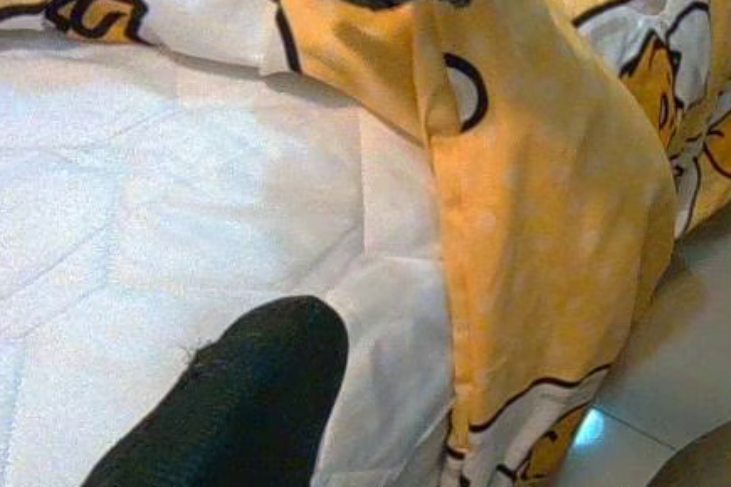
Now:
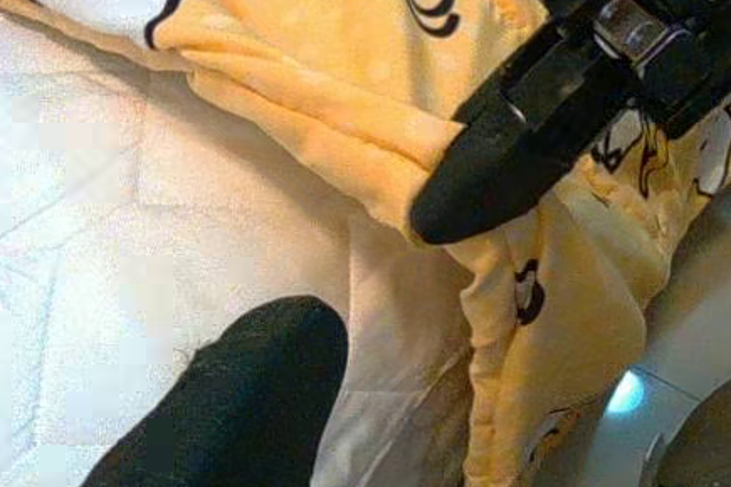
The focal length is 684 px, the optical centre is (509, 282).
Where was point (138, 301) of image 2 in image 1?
[112, 390]
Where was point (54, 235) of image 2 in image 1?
[22, 321]
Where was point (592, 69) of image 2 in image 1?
moved
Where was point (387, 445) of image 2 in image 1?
out of view
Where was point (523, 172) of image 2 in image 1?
moved
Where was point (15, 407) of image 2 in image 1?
out of view
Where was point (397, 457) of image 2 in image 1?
out of view
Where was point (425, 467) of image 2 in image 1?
out of view
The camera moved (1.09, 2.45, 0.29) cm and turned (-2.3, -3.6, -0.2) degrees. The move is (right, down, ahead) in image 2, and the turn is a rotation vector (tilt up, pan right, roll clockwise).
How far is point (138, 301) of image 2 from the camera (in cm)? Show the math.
Same point in image 1: (112, 390)
Lens distortion: small
With the camera's turn undone = (112, 390) rotated by (2.3, 3.6, 0.2) degrees = (169, 358)
Shift in y = 358 - 301 = 57 px
Pixels from centre = 358 - 282 = 76 px
Depth = (focal length · move down - pixels from centre · move ahead) / shift = (684 · 2.45 - 76 · 0.29) / 57 = (1675.8 - 22.04) / 57 = 1653.76 / 57 = 29.0 cm
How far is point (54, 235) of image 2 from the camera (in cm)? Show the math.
Same point in image 1: (22, 321)
Lens distortion: too large to triangulate
Depth ≈ 29.7 cm
